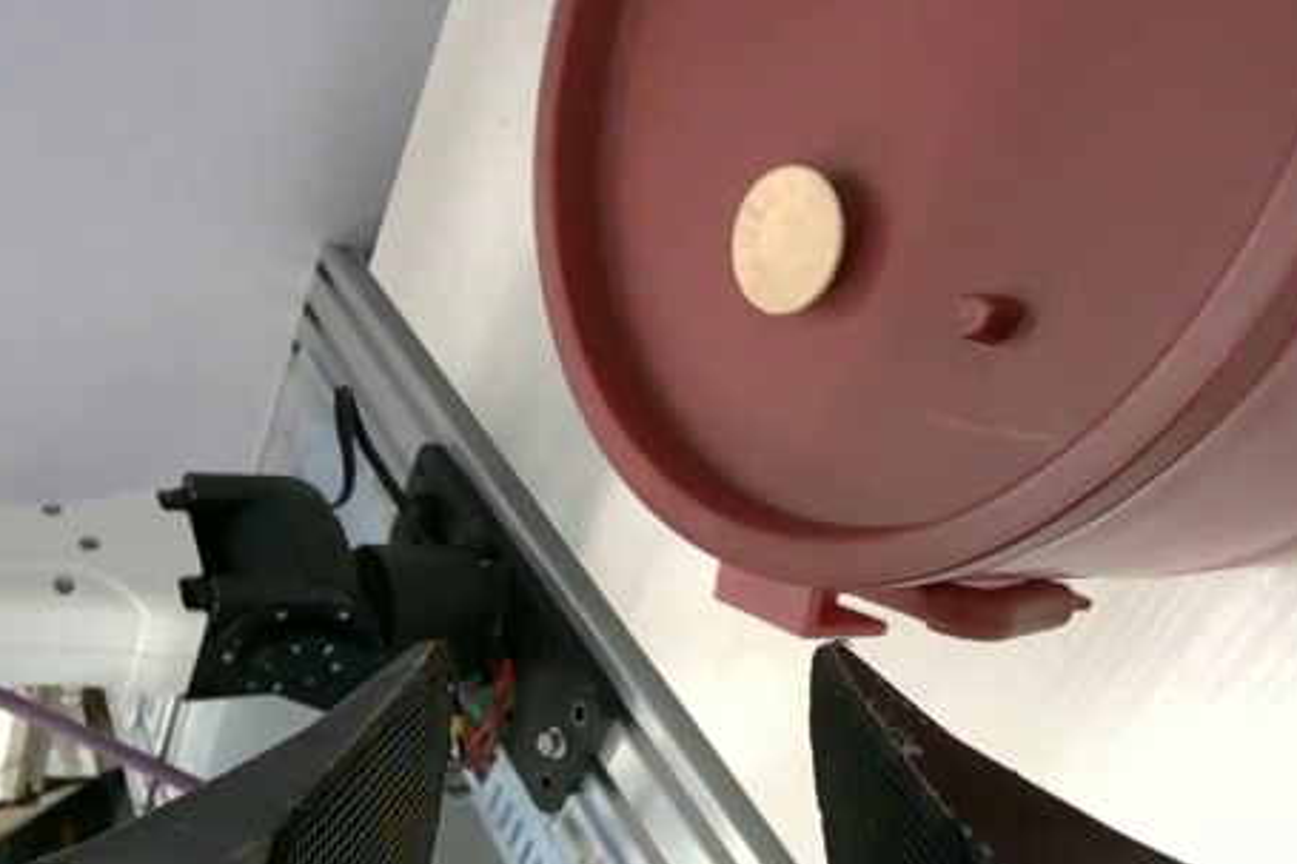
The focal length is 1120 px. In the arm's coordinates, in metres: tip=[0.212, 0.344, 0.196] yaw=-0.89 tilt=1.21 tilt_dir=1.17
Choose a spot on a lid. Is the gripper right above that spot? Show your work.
Lid: pixel (1047, 92)
Spot straight below the gripper: (1237, 645)
Offset right in the image ≈ 0.051 m (measured parallel to the ground, though from here the point appears left of the landing spot)
Offset up in the image ≈ 0.067 m
Image right, in the arm's axes = (cos(yaw), sin(yaw)) = (cos(-0.89), sin(-0.89)) = (0.629, -0.777)
Image up, in the arm's axes = (-sin(yaw), cos(yaw)) = (0.777, 0.629)
Move = offset right * image right + offset up * image up = 0.051 * (0.629, -0.777) + 0.067 * (0.777, 0.629) = (0.084, 0.003) m
New position = tip + move = (0.212, 0.344) + (0.084, 0.003) = (0.296, 0.347) m
Length of the move = sqrt(0.084^2 + 0.003^2) = 0.084 m
Lined up (within 0.02 m)? 0.084 >= 0.02, so no
